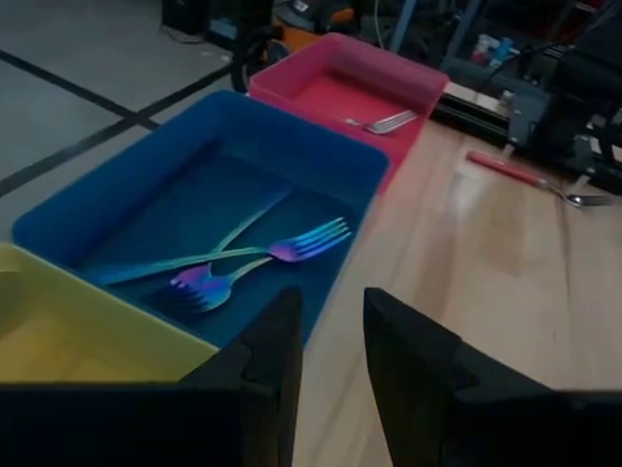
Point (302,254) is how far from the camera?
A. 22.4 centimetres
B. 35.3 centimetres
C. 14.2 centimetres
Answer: B
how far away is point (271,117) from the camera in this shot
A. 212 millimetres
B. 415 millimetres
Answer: B
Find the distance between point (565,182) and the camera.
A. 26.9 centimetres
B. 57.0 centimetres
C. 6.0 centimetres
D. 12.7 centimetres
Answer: B
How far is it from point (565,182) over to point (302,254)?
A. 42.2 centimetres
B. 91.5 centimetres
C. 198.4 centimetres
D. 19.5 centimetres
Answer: A
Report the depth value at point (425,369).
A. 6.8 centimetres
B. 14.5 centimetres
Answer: A
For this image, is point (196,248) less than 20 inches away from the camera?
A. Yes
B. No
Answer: A
